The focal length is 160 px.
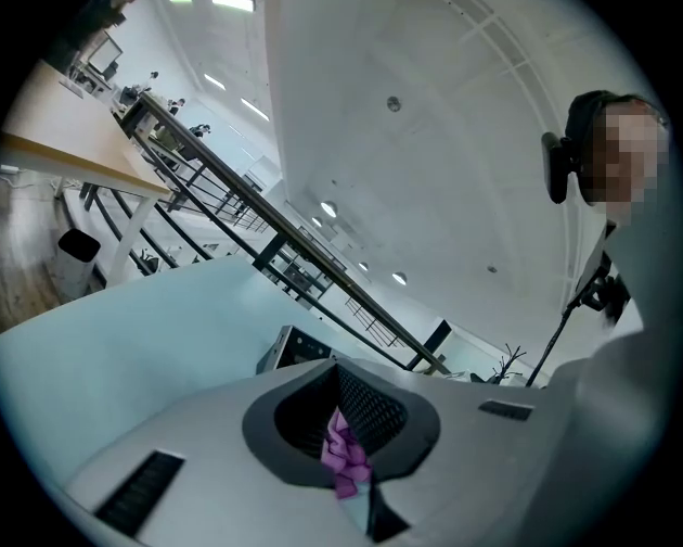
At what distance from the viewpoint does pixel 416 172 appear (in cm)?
249.9

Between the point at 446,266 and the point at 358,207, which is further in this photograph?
the point at 358,207

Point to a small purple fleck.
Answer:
(345, 457)

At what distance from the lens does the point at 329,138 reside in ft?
9.71

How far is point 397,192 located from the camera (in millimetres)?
3179

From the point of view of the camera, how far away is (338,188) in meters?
4.31

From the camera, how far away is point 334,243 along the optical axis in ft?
21.82

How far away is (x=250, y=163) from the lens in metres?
4.02

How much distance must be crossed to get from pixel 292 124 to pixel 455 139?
8.277ft

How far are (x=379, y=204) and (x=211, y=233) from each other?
383.1 centimetres

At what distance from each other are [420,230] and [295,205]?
208.63 inches

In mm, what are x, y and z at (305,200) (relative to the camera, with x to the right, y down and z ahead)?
(-1398, -2839, 5953)

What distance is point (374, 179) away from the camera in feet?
10.77

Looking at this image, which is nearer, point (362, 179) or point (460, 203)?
point (460, 203)

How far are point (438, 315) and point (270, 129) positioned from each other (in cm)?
764.8

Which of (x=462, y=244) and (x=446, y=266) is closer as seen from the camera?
(x=462, y=244)

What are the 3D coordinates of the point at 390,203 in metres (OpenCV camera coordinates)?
(1.144, -1.623, 3.556)

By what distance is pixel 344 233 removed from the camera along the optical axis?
255.81 inches
